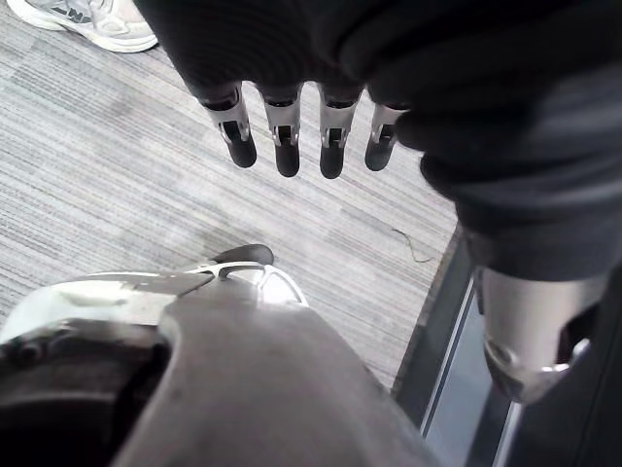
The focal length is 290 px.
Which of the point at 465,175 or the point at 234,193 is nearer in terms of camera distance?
the point at 465,175

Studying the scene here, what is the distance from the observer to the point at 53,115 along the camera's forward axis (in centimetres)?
51.7

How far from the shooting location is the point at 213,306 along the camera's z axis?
0.465 ft

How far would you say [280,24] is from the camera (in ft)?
0.23

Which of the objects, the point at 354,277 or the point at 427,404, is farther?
the point at 354,277

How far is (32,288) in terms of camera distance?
495mm

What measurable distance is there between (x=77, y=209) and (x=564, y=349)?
0.66 meters

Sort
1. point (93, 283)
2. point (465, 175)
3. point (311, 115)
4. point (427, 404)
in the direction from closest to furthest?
1. point (465, 175)
2. point (93, 283)
3. point (427, 404)
4. point (311, 115)

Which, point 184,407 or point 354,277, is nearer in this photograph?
point 184,407

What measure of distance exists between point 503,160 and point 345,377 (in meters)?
0.10

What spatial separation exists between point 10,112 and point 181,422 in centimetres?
72.0

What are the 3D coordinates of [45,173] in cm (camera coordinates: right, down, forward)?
(-47.8, -11.9, 50.9)

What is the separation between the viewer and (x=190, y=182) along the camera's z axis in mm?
555

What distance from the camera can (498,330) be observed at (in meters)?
0.08

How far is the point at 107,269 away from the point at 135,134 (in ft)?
0.82

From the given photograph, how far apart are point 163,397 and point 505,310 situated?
0.299ft

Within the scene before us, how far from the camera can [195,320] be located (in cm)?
11.9

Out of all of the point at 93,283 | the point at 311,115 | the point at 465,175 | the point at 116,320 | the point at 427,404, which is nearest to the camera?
the point at 465,175

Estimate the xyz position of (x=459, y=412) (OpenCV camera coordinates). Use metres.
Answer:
(0.249, 0.303, 0.526)

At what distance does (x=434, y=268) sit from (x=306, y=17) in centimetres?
63.8

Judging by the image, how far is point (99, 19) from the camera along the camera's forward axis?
0.54 meters

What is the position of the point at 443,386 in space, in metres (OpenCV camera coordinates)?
(0.210, 0.246, 0.501)

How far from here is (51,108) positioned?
516 millimetres
